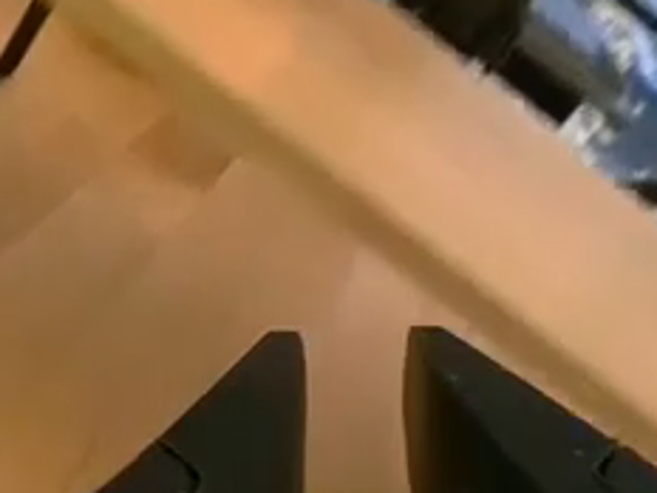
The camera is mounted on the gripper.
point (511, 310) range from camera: 0.239 m.
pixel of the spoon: Not in view.
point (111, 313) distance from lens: 0.368 m.
